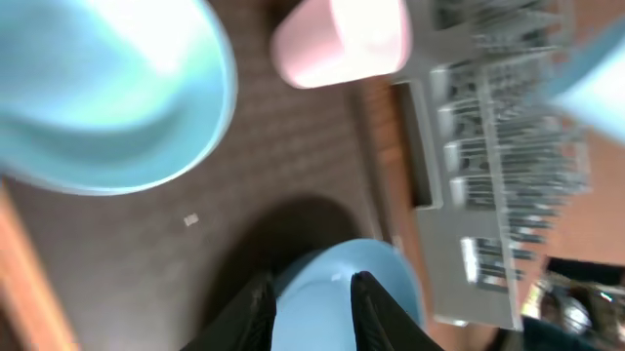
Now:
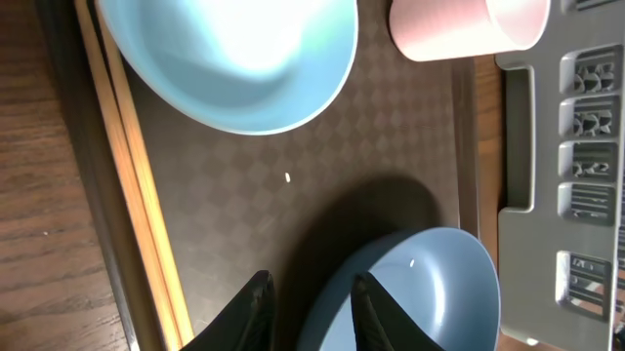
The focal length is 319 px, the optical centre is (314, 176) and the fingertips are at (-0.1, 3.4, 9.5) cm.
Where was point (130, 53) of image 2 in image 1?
out of view
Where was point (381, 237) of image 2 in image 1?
[298, 257]
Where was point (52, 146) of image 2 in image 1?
out of view
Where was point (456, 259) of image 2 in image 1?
[372, 265]
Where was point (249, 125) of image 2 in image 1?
[139, 178]
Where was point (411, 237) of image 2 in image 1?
[323, 253]
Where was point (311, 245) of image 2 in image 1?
[228, 280]
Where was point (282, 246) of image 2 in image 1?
[197, 287]
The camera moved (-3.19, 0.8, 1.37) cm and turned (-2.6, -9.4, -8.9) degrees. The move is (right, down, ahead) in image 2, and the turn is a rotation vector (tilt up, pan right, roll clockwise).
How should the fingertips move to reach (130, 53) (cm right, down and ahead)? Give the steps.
Match in image 1: out of view, so can't triangulate
Depth: about 12.3 cm
Right of the camera = (x - centre x) * depth / focal length = (130 - 314) * 12.3 / 319 = -7.1 cm
Down from the camera = (y - centre y) * depth / focal length = (53 - 176) * 12.3 / 319 = -4.7 cm
Offset = (right, down, depth) - fingertips = (-7.1, -4.7, 12.3) - (-0.1, 3.4, 9.5) = (-7.0, -8.1, 2.8) cm
If I closed now, would that point be between the fingertips? no
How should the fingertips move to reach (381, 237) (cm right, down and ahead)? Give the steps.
Match in image 1: (298, 257)
Lens distortion: small
Corrected for the turn = (298, 257) rotated by (2.6, 9.4, 8.9) degrees = (339, 243)
Disparity in x = 339 - 381 = -42 px
Pixels from centre = 339 - 314 = 25 px
Depth = (focal length * move right - pixels from centre * move ahead) / disparity = (319 * (-3.19) - 25 * 1.37) / (-42) = (-1017.61 - 34.25) / (-42) = -1051.86 / (-42) = 25.0 cm
Right of the camera = (x - centre x) * depth / focal length = (381 - 314) * 25.0 / 319 = 5.3 cm
Down from the camera = (y - centre y) * depth / focal length = (237 - 176) * 25.0 / 319 = 4.8 cm
Offset = (right, down, depth) - fingertips = (5.3, 4.8, 25.0) - (-0.1, 3.4, 9.5) = (5.4, 1.4, 15.5) cm
If I closed now, would that point be between the fingertips? no
